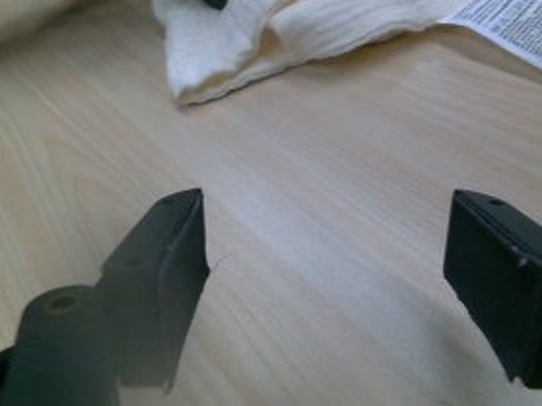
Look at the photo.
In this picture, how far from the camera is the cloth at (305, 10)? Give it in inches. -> 7.6 inches.
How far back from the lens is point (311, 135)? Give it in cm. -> 17.8 centimetres.
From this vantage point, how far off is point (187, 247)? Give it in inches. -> 3.3 inches.
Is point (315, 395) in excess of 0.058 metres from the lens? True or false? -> True.
